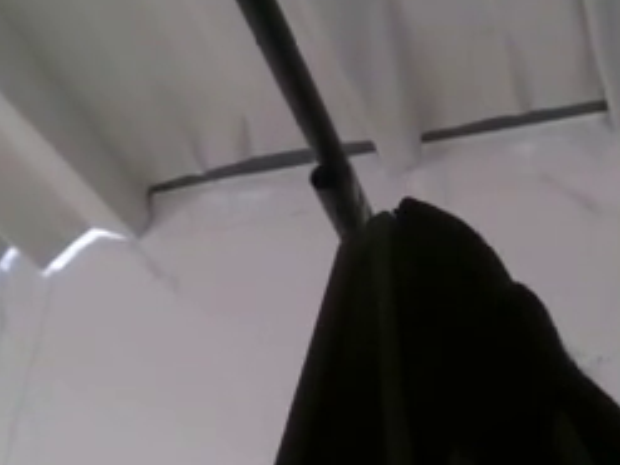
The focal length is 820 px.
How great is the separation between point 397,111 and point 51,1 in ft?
1.986

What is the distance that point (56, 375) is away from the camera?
151.2 cm

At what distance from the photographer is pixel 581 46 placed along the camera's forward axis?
4.483ft

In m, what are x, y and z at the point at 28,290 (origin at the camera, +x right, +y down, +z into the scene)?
(-0.564, 0.118, 1.656)

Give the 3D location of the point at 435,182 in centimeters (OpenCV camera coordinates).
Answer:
(23.0, -8.9, 148.9)

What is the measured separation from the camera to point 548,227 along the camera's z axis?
136.4 cm

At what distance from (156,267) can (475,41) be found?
721 mm

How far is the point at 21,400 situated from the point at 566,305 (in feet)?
3.221

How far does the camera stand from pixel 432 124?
1.519 m

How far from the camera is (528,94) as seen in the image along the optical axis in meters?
1.463

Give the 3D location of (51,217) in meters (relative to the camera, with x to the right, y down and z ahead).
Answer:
(-0.509, -0.028, 1.631)

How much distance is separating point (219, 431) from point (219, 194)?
500 mm

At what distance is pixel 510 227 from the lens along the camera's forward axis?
138.6 centimetres

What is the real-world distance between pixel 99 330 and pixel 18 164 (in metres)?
0.340

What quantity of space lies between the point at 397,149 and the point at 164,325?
1.747 feet

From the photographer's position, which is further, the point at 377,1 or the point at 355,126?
the point at 355,126

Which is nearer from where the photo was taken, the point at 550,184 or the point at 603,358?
the point at 603,358

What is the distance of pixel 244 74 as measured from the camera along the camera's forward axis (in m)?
1.480

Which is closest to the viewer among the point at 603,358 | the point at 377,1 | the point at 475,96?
the point at 603,358

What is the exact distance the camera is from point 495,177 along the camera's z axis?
1454 mm

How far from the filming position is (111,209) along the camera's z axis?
5.184 feet

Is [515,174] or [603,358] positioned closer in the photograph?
[603,358]

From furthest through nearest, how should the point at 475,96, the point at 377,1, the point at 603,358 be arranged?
the point at 475,96, the point at 377,1, the point at 603,358
